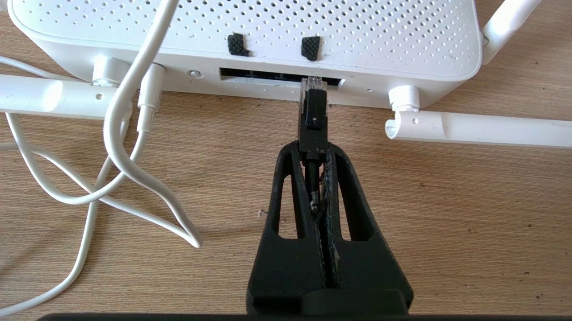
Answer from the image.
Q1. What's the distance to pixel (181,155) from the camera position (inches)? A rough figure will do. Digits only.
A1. 6

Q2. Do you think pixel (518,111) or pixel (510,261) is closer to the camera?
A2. pixel (510,261)

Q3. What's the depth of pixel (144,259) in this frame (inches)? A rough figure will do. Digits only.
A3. 5

